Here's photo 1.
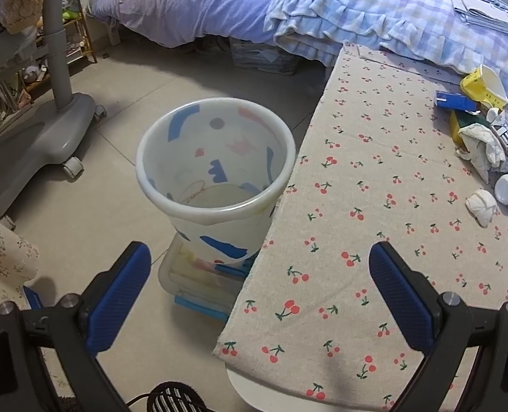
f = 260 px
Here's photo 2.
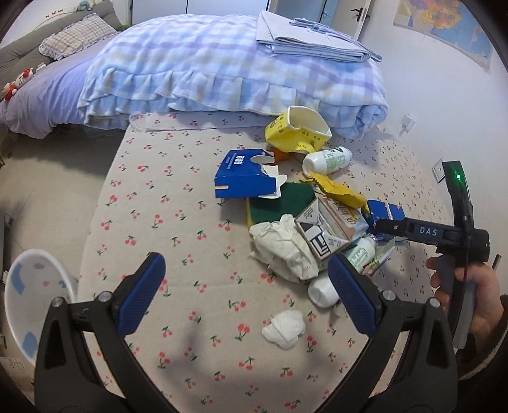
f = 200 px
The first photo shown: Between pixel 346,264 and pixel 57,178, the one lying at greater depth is pixel 57,178.
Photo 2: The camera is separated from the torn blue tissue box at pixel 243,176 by 204mm.
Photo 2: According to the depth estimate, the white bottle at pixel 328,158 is 274mm from the camera.
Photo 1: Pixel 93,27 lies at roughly 1150mm from the camera.
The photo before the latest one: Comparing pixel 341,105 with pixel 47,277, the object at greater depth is pixel 47,277.
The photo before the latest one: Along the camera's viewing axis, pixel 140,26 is 918mm out.
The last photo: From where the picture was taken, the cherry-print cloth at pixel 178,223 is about 216mm away.
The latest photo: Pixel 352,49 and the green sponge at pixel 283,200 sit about 312mm from each other.
